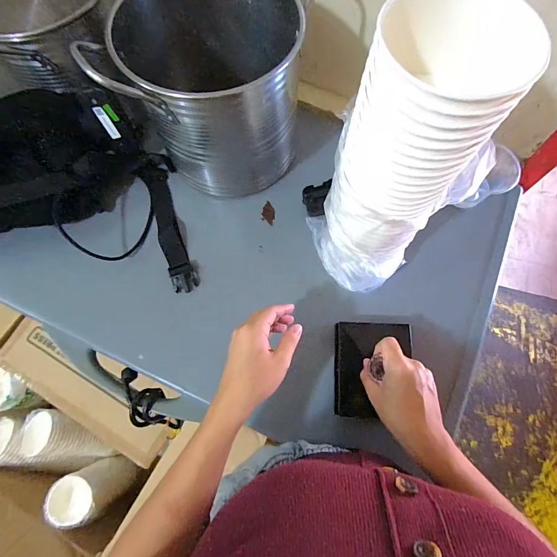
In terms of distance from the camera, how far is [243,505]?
22.2 centimetres

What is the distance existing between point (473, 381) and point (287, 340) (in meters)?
1.138

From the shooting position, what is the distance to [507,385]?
122.5 cm

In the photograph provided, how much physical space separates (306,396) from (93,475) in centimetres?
78.7

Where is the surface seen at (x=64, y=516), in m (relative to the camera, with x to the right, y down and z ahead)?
(-0.526, 0.587, 0.853)

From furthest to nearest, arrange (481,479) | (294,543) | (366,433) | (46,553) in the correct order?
(46,553)
(366,433)
(481,479)
(294,543)

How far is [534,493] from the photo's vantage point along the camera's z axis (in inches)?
43.47

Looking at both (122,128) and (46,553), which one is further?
(46,553)

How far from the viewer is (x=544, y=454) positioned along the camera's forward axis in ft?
3.770

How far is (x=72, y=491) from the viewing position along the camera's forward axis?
0.879 metres

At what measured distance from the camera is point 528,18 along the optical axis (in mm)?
213

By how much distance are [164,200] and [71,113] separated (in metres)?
0.174

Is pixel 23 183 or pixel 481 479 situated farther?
pixel 23 183

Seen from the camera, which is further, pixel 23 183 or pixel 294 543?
pixel 23 183

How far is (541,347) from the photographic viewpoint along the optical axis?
49.38 inches

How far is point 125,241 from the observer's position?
55.6 cm

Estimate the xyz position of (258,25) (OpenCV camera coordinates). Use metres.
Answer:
(-0.028, -0.372, 0.489)

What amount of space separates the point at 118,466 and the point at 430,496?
103.8cm

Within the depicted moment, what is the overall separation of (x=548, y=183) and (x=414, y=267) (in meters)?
1.462

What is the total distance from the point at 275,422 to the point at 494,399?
3.606 feet

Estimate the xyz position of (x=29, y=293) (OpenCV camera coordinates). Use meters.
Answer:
(-0.394, 0.023, 0.547)

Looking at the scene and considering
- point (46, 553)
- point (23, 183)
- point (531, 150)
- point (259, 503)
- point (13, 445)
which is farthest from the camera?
point (13, 445)

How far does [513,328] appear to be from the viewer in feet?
4.205
